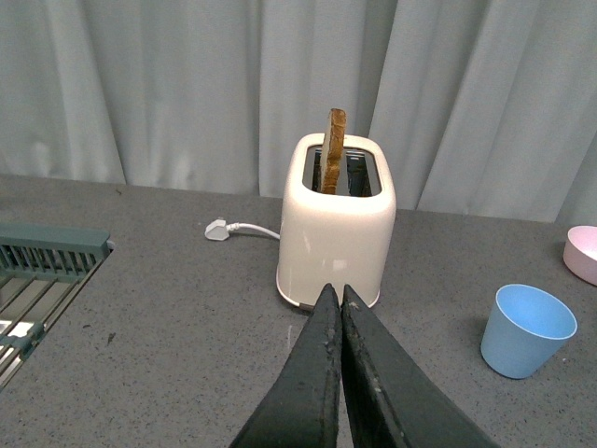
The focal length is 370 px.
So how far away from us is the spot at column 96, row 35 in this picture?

Approximately 59.7 centimeters.

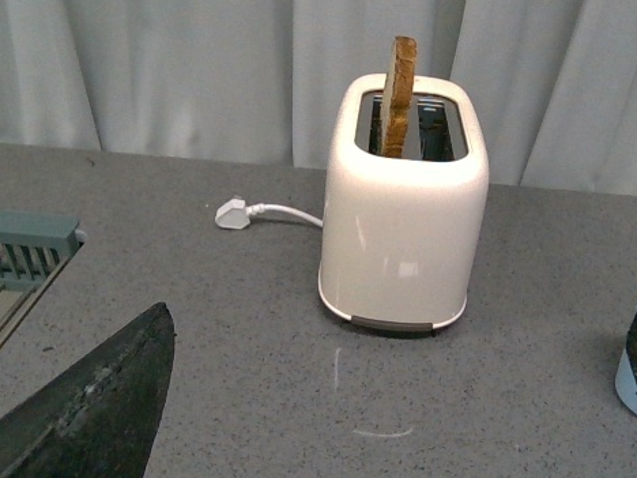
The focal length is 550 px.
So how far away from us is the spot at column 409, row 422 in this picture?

Approximately 41.4 centimeters.

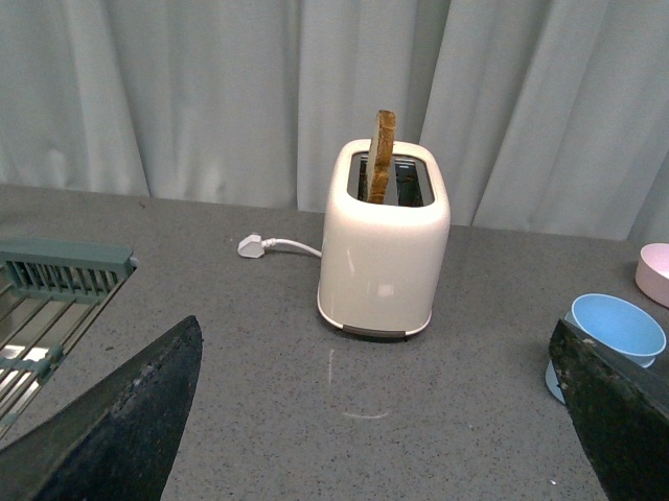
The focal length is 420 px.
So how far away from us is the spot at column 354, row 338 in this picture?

Approximately 48.7 centimeters.

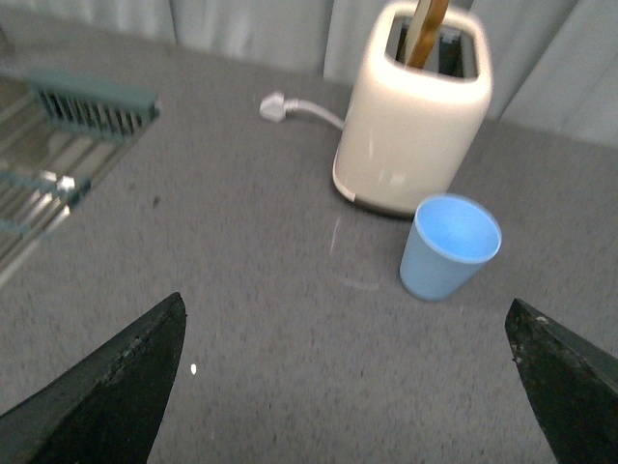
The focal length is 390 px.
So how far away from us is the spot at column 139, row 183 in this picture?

Approximately 45.0 centimeters.

